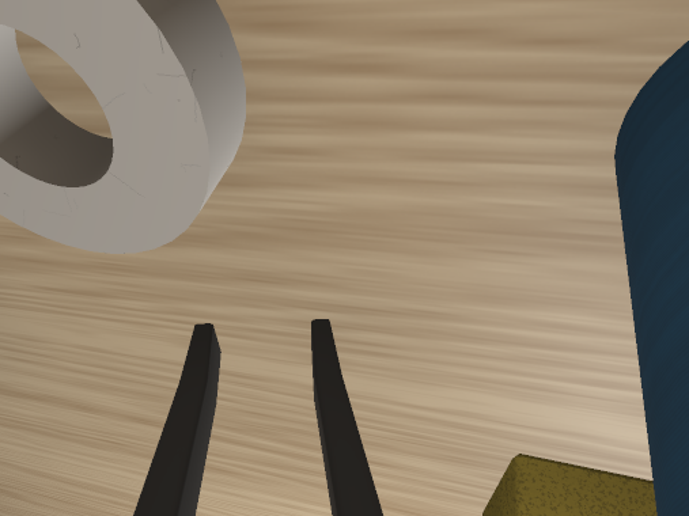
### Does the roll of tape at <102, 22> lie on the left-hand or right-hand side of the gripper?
left

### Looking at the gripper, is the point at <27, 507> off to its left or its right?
left

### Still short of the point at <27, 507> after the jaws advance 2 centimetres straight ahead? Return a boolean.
true

